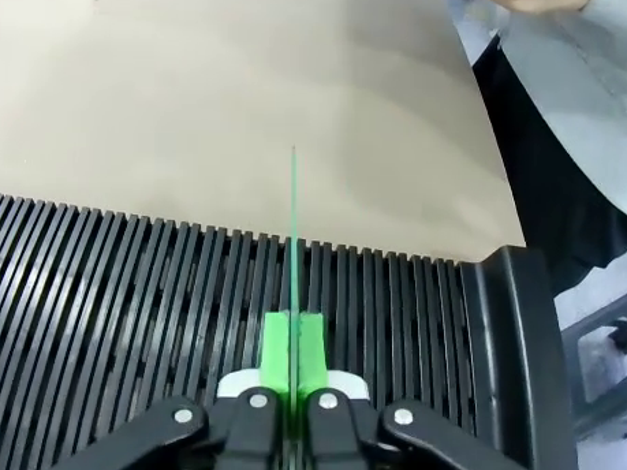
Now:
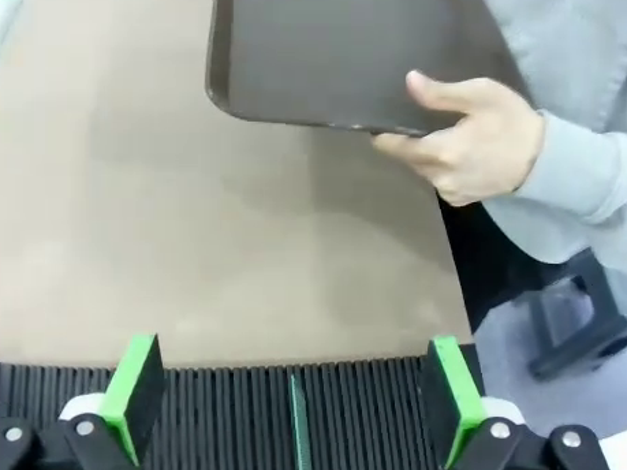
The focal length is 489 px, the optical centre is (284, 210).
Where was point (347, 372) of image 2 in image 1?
[350, 258]
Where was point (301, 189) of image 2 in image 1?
[320, 70]
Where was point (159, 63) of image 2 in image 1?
out of view
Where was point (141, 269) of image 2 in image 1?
[102, 113]
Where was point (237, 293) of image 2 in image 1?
[214, 151]
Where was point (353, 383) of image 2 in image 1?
[356, 274]
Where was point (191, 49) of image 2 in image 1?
out of view
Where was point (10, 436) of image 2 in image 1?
on the gripper
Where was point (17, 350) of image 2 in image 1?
out of view
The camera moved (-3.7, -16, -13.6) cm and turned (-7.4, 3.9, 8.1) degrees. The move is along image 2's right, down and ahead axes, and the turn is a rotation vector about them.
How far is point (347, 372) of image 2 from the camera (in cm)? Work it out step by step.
In image 1: (350, 258)
Lens distortion: too large to triangulate
Depth ≈ 42.6 cm
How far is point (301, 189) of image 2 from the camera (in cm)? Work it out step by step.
In image 1: (320, 70)
Lens distortion: small
Corrected for the turn = (320, 70) rotated by (7.4, -3.9, -8.1) degrees = (262, -2)
Shift in y = -2 − 189 = -191 px
Pixels from centre = -2 − 210 = -212 px
Depth = (focal length × move down − pixels from centre × move ahead) ÷ shift = (489 × (-16) − (-212) × (-13.6)) ÷ (-191) = (-7824 − 2883.2) ÷ (-191) = -10707.2 ÷ (-191) = 56.1 cm
